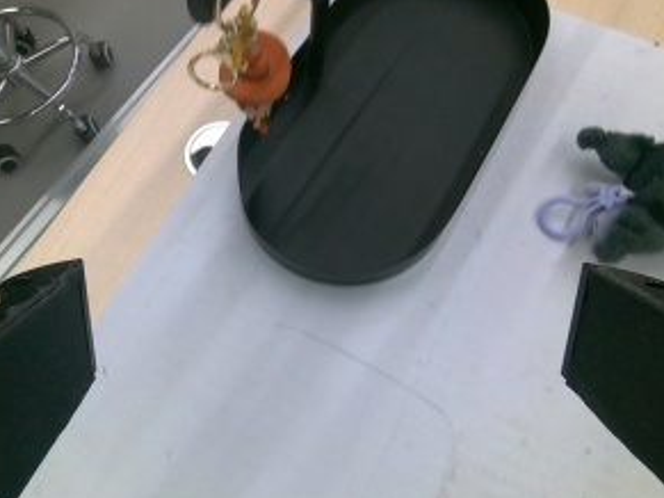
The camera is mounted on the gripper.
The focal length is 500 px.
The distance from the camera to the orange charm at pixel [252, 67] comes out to 24.2cm.
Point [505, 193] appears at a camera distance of 36.0cm.
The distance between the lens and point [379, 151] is 36.9cm.
